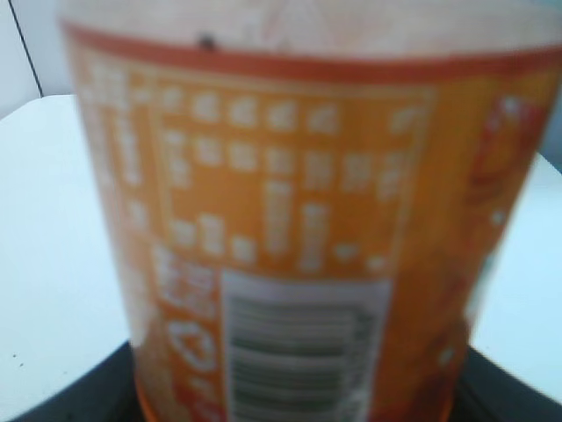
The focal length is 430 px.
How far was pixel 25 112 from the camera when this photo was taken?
533 mm

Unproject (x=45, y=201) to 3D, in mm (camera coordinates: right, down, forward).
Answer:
(-185, 4, 343)

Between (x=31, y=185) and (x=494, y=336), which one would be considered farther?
(x=31, y=185)

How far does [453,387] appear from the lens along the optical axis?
0.250ft

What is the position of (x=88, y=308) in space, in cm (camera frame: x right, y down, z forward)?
(-10.6, 6.1, 23.9)

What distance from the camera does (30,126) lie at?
493mm

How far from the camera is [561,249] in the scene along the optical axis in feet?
0.88

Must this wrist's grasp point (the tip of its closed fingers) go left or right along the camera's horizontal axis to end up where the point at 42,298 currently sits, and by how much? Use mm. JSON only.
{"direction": "left", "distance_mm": 138}

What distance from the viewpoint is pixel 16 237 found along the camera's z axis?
30.1 centimetres

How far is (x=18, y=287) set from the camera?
0.26 m

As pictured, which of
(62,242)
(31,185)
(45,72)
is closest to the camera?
(62,242)

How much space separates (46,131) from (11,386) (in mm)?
348

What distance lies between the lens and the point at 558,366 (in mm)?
198

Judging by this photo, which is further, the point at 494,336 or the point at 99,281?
the point at 99,281

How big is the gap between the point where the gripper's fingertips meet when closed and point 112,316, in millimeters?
148

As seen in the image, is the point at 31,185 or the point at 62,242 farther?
the point at 31,185

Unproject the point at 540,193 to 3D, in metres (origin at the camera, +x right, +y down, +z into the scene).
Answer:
(0.190, -0.002, 0.320)

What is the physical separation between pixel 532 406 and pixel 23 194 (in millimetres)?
381

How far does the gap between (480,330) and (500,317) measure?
0.02 meters

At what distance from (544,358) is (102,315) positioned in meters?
0.22

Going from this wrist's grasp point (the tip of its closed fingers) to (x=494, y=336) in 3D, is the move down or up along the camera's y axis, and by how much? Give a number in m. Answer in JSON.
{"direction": "down", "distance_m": 0.033}

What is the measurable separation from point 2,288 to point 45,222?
7.0cm

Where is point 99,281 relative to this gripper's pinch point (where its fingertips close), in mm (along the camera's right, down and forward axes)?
(-110, 15, 137)

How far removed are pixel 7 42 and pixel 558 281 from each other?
0.64 metres

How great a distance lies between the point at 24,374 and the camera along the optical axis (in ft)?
0.67

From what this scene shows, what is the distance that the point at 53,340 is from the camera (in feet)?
0.72

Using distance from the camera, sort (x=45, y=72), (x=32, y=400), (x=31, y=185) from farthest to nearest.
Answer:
1. (x=45, y=72)
2. (x=31, y=185)
3. (x=32, y=400)
